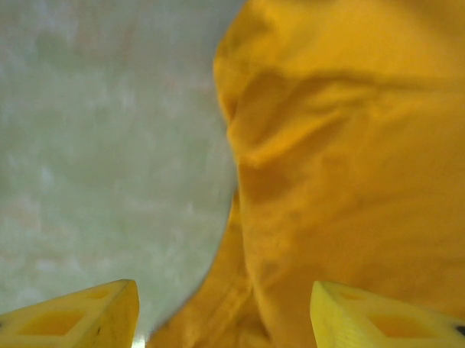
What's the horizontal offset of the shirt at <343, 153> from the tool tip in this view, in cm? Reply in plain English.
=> The arm's lateral step to align the jaws with the shirt at <343, 153> is 7.4 cm to the right.
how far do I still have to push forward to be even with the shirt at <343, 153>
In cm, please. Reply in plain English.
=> The approach-axis offset between the TCP and the shirt at <343, 153> is 10.8 cm.
